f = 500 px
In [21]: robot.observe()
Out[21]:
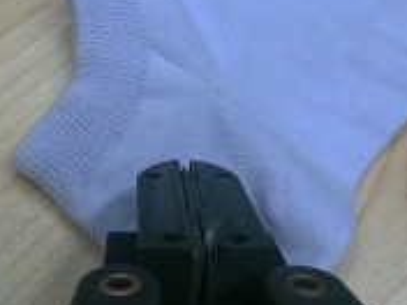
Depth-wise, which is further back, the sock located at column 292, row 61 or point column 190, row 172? The sock located at column 292, row 61
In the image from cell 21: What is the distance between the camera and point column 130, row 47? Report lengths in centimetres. 11.7 centimetres
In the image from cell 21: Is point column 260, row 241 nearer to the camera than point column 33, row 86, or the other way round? Point column 260, row 241
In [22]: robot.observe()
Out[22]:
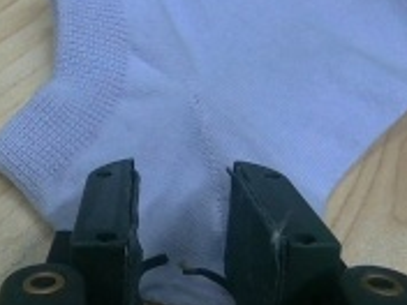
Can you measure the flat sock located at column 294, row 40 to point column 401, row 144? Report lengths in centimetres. 4.1 centimetres
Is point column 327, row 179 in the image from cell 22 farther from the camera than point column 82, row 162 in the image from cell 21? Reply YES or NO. YES
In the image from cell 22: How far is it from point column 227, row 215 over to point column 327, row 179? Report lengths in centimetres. 3.9 centimetres
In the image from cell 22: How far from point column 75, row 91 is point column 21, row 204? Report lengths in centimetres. 2.8 centimetres
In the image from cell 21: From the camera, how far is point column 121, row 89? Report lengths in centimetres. 10.8 centimetres
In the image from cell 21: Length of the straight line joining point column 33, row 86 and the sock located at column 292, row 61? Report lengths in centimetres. 6.9 centimetres
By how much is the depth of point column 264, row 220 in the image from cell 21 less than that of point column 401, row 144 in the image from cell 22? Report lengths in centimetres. 4.2 centimetres
